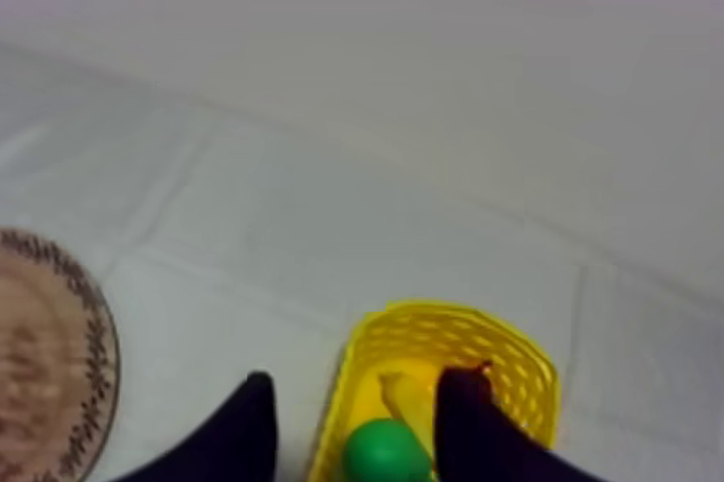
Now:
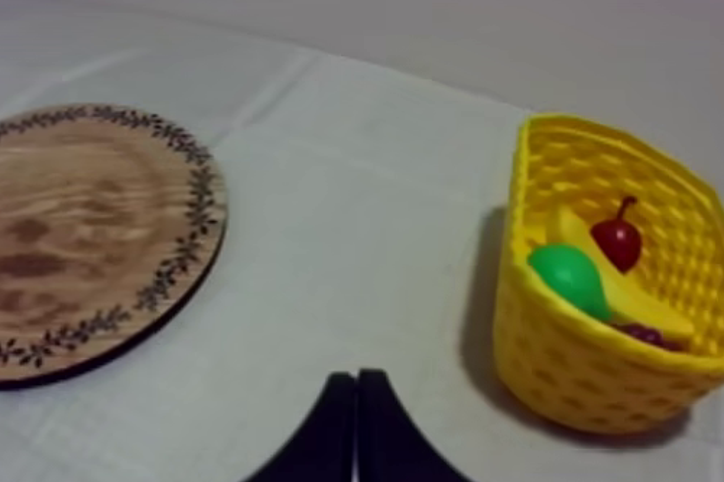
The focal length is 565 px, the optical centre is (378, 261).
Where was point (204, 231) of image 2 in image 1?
[101, 395]
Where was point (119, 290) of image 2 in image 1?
[46, 455]
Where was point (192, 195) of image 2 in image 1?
[90, 352]
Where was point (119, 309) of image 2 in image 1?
[49, 474]
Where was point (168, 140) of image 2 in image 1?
[67, 279]
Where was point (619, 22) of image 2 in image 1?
[528, 102]
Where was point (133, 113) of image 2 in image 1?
[35, 241]
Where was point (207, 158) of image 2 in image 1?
[99, 304]
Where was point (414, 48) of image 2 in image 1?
[308, 111]
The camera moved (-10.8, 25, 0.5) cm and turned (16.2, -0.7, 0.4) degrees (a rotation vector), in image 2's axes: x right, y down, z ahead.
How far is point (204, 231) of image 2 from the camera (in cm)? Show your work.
Match in image 1: (101, 395)
Lens distortion: too large to triangulate
Depth by eye: about 37.2 cm
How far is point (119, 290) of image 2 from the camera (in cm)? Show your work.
Match in image 1: (46, 455)
Lens distortion: too large to triangulate
Depth by eye: about 33.0 cm
